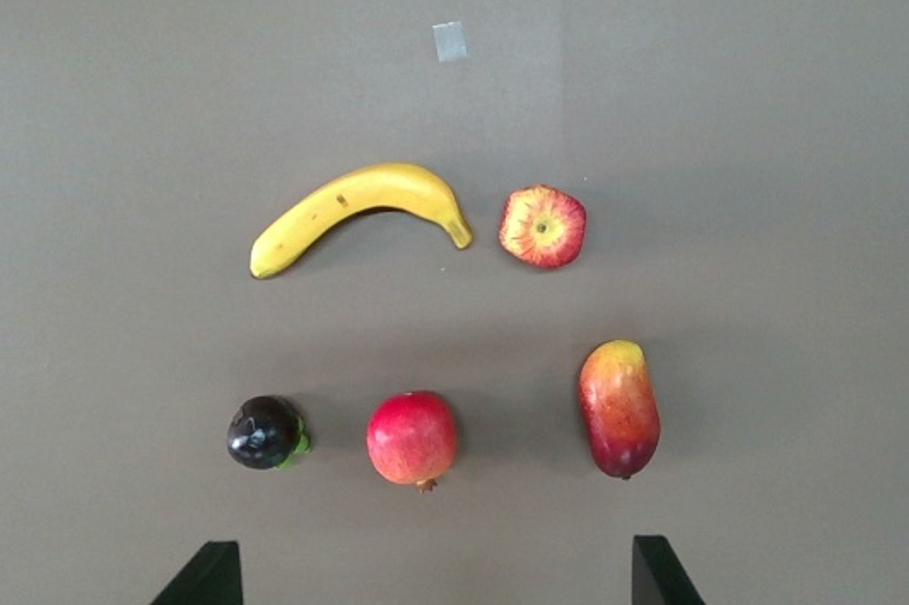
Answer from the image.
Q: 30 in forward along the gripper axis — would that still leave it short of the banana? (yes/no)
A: no
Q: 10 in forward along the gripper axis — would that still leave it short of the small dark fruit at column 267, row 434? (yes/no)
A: yes
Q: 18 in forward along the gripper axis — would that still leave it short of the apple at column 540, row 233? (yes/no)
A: no
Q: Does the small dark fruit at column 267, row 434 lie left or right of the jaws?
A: left
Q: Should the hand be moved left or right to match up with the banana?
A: left
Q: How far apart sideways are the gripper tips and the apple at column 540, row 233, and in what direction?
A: 2.1 in right
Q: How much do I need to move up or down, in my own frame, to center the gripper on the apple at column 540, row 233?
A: 3.3 in up
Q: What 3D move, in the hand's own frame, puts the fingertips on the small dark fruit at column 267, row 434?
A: 6.9 in left, then 3.4 in down, then 15.6 in forward
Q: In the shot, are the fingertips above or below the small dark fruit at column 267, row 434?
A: below
